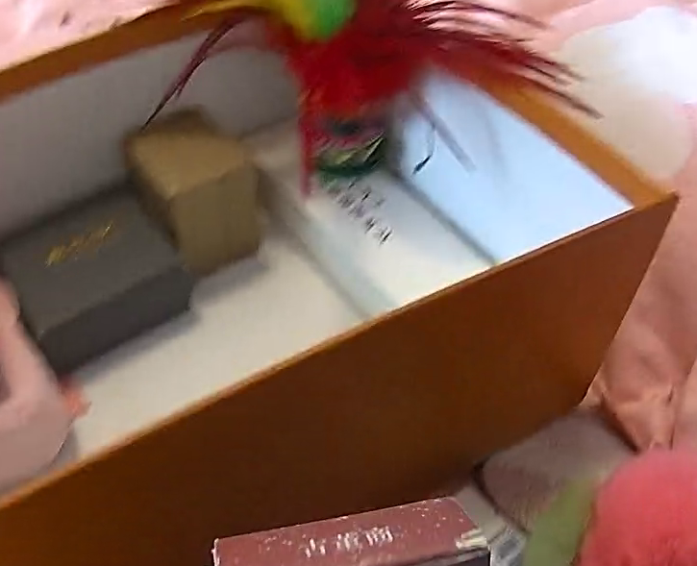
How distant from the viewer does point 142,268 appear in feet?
1.012

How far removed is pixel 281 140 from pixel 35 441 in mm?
202

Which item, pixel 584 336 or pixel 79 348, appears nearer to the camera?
pixel 584 336

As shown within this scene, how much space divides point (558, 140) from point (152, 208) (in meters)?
0.185

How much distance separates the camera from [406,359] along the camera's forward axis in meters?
0.194

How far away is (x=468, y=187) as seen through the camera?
12.94 inches

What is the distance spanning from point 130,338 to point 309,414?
0.539ft

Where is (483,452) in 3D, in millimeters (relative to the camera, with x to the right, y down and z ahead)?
(53, 66, 275)

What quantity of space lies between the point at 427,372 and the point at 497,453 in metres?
0.099

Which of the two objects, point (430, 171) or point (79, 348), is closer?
point (79, 348)

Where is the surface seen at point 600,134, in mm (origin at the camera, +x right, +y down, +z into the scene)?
(124, -78, 339)

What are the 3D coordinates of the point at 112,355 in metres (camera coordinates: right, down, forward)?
(-0.108, 0.030, 0.316)

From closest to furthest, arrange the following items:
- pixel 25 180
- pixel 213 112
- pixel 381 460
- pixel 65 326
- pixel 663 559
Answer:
pixel 663 559
pixel 381 460
pixel 65 326
pixel 25 180
pixel 213 112

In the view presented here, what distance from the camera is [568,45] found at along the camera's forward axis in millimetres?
378

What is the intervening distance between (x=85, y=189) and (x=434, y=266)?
6.94 inches

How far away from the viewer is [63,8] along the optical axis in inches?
21.54

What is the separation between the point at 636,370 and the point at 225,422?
0.217 metres

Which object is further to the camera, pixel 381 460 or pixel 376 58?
pixel 376 58

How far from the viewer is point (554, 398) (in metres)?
0.283

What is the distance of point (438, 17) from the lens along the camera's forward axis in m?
0.308

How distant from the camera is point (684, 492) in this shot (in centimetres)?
20.3

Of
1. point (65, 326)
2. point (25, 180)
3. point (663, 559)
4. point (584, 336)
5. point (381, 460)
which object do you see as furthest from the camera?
point (25, 180)

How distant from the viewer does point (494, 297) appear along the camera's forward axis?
200 mm
